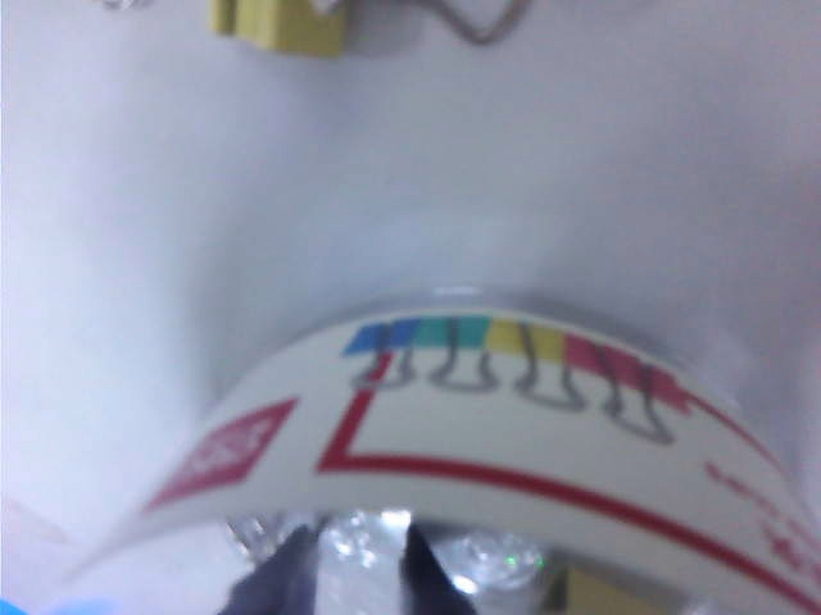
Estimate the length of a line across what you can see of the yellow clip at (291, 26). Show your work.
Physical size ≈ 1.6 cm
Opposite edges: (211, 20), (344, 30)
Size in pixels = √((344 − 211)² + (30 − 20)²) = 133 px
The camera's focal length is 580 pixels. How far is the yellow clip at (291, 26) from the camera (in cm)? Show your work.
Depth = focal length × physical size / size in pixels = 580 × 1.6 / 133 = 7.0 cm
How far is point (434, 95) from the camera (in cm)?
7.3
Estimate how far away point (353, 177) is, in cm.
7.9
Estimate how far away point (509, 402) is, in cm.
6.4
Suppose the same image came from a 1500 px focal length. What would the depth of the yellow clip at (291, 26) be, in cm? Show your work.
Depth = focal length × physical size / size in pixels = 1500 × 1.6 / 133 = 18.0 cm
